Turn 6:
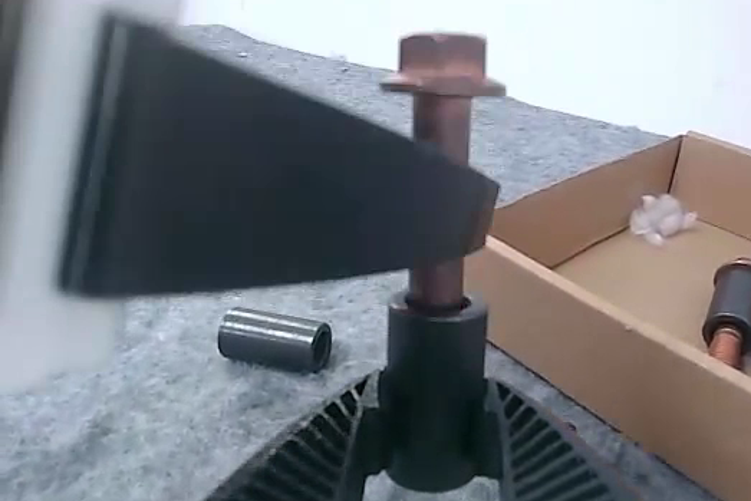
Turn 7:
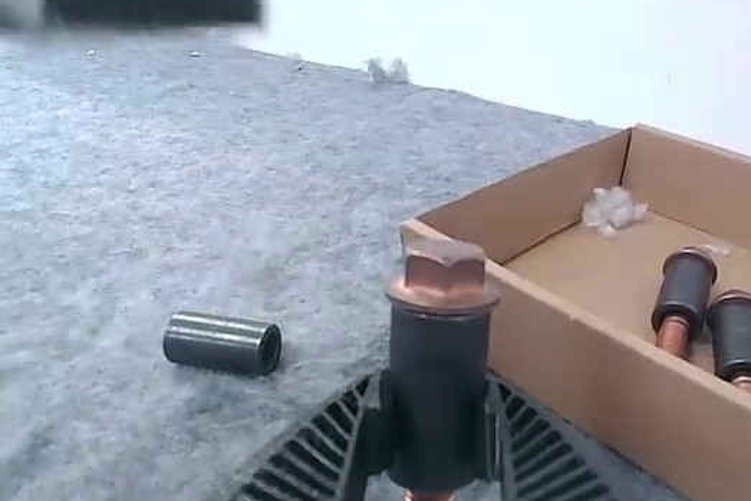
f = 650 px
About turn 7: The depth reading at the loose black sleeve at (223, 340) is 0.20 m.
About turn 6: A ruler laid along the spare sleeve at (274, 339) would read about 0.04 m.
